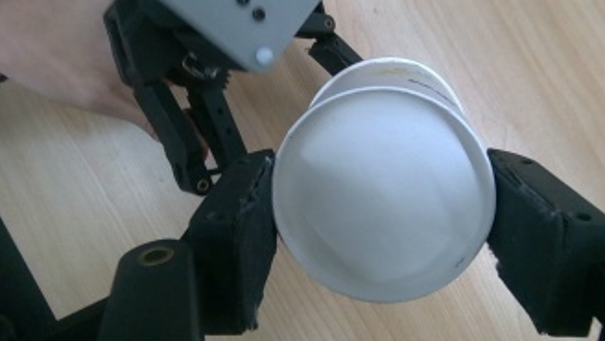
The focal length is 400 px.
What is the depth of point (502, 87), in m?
0.31
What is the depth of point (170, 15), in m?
0.15
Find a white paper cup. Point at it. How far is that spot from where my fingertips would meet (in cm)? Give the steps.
Where the fingertips would meet: at (375, 177), depth ~ 11.2 cm
White paper cup: at (384, 190), depth ~ 9.0 cm
Ahead = object depth - fingertip depth = 9.0 - 11.2 = -2.2 cm
Right of the fingertips ~ 0.0 cm
Down from the fingertips ~ 0.2 cm
Straight-line distance = sqrt(ahead**2 + right**2 + down**2) = sqrt((-2.2)**2 + 0.0**2 + 0.2**2) = 2.2 cm
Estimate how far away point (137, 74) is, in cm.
16.2
